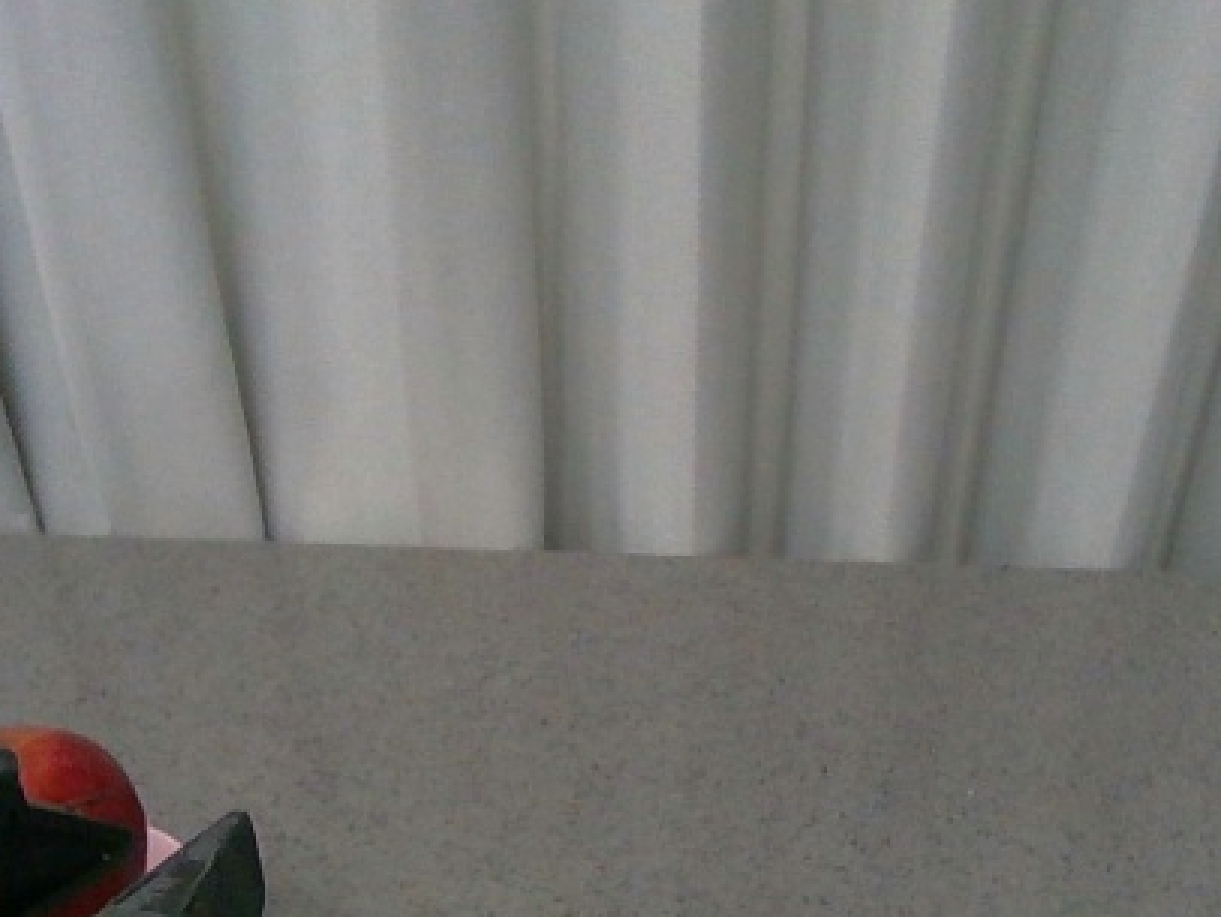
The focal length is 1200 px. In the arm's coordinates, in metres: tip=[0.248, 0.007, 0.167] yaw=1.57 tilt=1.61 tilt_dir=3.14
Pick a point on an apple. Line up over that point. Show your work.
Apple: pixel (61, 777)
Going straight down, the gripper lands: below the picture
Offset right in the picture: about -0.183 m
Offset up in the picture: about 0.213 m
Picture right, in the arm's axes = (cos(yaw), sin(yaw)) = (cos(1.57), sin(1.57)) = (0.001, 1.000)
Picture up, in the arm's axes = (-sin(yaw), cos(yaw)) = (-1.000, 0.001)
Move = offset right * picture right + offset up * picture up = -0.183 * (0.001, 1.000) + 0.213 * (-1.000, 0.001) = (-0.213, -0.183) m
New position = tip + move = (0.248, 0.007) + (-0.213, -0.183) = (0.035, -0.176) m
Distance to move = sqrt((-0.213)^2 + (-0.183)^2) = 0.281 m
Lined up before moving (within 0.02 m)? 0.281 >= 0.02, so no
